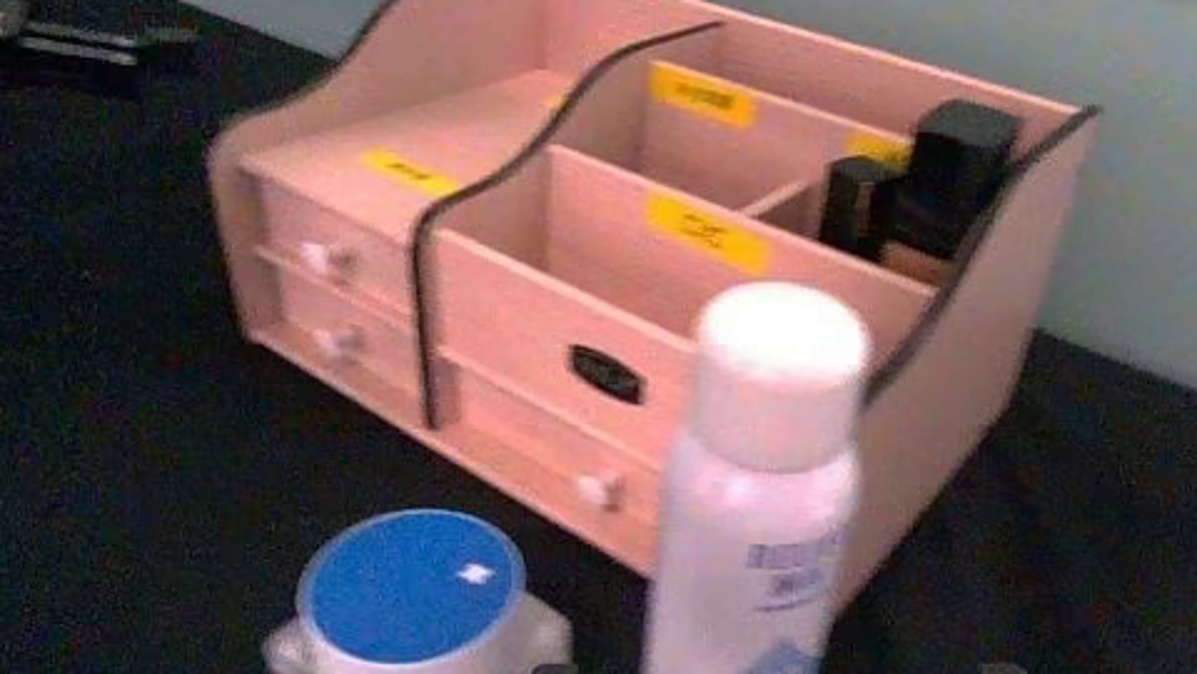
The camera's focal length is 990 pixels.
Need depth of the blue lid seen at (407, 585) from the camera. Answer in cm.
~25.0 cm.

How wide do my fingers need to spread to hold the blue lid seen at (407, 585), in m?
~0.054 m.

